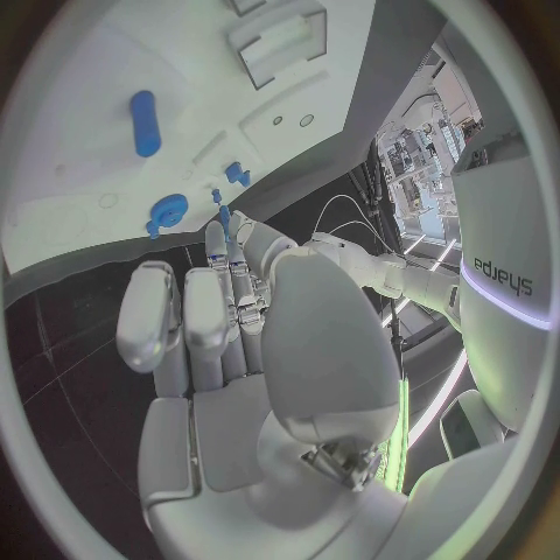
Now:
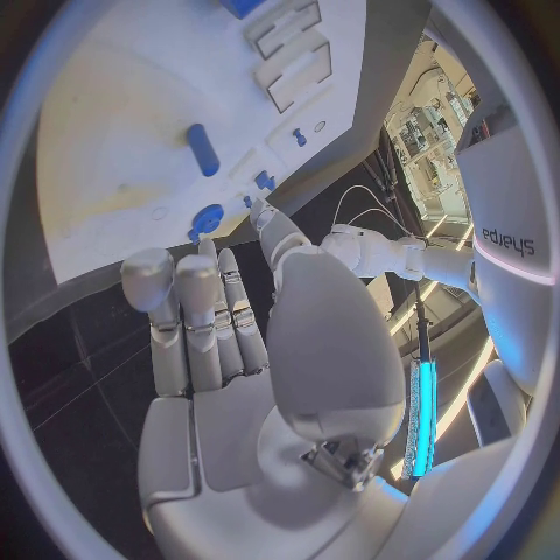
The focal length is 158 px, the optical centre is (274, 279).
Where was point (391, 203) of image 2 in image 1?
[373, 218]
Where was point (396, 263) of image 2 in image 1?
[374, 278]
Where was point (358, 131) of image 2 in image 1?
[348, 137]
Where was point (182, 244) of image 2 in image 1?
[138, 237]
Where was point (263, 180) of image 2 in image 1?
[235, 172]
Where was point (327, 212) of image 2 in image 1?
[308, 219]
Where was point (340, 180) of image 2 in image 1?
[323, 187]
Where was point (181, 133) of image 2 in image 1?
[126, 101]
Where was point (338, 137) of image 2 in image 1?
[327, 139]
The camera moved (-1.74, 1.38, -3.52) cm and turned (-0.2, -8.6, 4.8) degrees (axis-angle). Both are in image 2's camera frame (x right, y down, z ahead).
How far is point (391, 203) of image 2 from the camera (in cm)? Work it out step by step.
Match in image 1: (373, 218)
Lens distortion: too large to triangulate
Estimated depth ~ 61.2 cm
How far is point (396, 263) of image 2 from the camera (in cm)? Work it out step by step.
Match in image 1: (374, 278)
Lens distortion: too large to triangulate
Estimated depth ~ 40.3 cm
